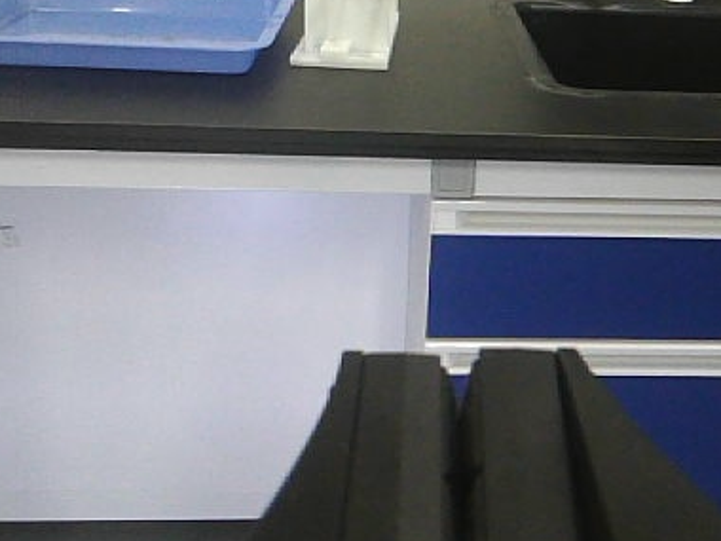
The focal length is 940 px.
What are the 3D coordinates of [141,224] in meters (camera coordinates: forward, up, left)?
(1.236, 0.060, 0.278)

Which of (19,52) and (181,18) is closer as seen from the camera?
(19,52)

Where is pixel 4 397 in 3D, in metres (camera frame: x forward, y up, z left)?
(1.359, -0.168, 0.477)

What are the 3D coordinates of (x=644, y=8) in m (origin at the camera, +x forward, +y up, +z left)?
(1.248, 0.363, -0.393)

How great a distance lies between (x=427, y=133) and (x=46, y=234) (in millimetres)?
654

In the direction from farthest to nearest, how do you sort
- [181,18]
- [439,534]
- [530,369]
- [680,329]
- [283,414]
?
1. [283,414]
2. [181,18]
3. [680,329]
4. [530,369]
5. [439,534]

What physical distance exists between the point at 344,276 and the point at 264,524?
1179mm

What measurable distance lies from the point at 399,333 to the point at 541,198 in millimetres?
531

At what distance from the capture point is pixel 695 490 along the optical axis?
87mm

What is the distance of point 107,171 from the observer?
806mm

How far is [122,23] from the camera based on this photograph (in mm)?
1077

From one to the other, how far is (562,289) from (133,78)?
444mm

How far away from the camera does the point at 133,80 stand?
88.1 centimetres

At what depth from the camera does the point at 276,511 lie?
8.9cm

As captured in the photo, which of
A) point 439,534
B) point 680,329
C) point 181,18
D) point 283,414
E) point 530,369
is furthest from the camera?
point 283,414

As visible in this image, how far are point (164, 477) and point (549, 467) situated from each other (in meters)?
1.381

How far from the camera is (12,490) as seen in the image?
143.2 centimetres

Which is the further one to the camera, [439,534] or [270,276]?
[270,276]

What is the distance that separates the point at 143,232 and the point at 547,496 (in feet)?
3.896

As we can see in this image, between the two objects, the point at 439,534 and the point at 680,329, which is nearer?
the point at 439,534

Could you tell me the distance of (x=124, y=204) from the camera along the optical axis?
1.230 metres

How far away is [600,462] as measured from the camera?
9.2 cm

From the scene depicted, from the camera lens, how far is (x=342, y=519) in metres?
0.088
